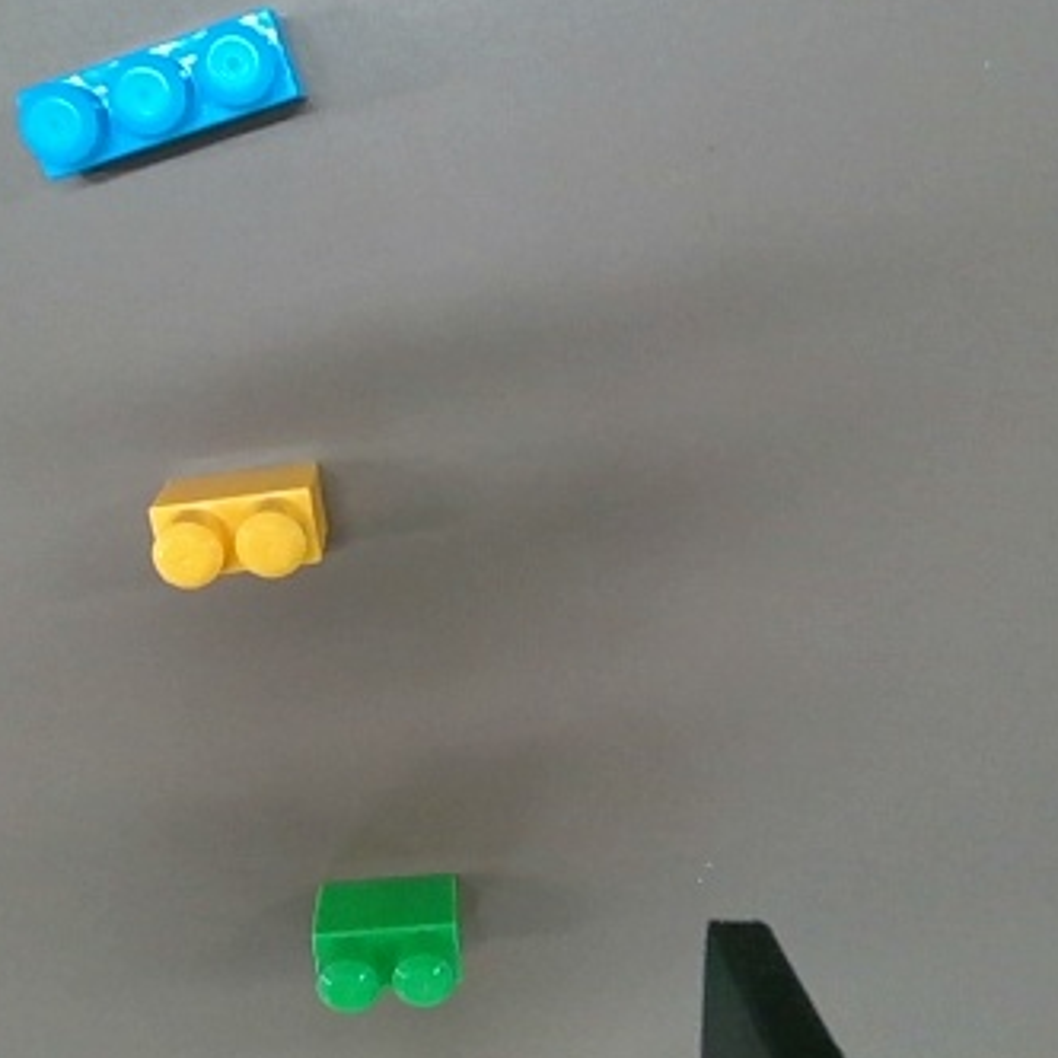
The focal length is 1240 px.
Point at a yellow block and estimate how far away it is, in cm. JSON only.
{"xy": [240, 530], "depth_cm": 46.4}
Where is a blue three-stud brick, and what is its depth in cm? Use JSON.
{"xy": [160, 94], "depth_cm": 41.6}
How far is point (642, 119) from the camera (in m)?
0.47
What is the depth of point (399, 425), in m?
0.50
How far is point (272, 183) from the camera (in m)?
0.47
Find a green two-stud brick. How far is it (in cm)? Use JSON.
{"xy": [384, 935], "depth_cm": 53.1}
